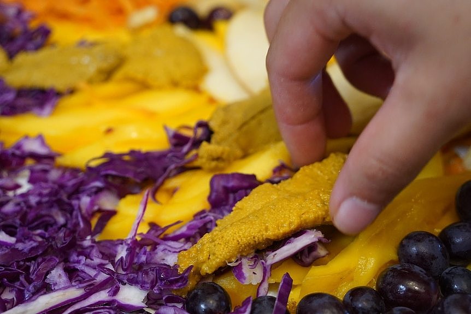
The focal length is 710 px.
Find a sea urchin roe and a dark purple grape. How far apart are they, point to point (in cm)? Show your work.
Sea urchin roe: pixel (265, 217), depth: about 23.3 cm
Dark purple grape: pixel (424, 252), depth: about 23.1 cm
Difference across the image: about 5.3 cm
Depth difference = 23.3 - 23.1 = 0.2 cm
Straight-line distance = sqrt(difference across the image^2 + depth difference^2) = sqrt(5.3^2 + 0.2^2) = 5.3 cm
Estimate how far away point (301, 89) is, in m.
0.225
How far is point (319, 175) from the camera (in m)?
0.251
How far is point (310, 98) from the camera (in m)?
0.231
